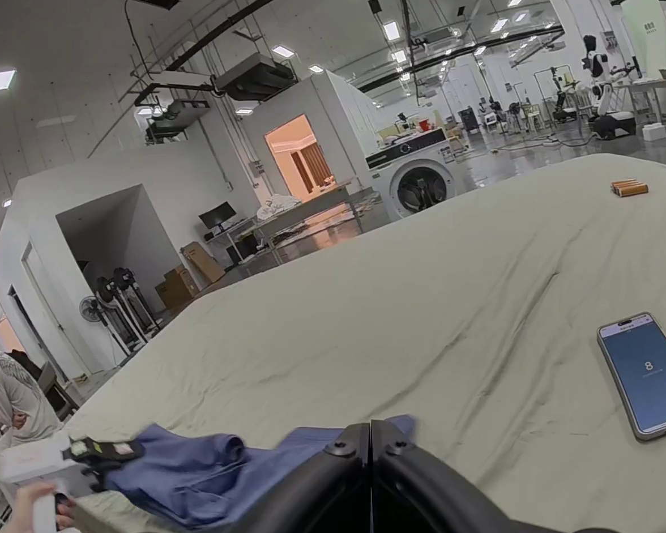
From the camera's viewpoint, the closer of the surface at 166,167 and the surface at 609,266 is the surface at 609,266.
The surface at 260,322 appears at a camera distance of 85.0 cm.
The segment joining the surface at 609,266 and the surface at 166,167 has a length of 703.2 cm.
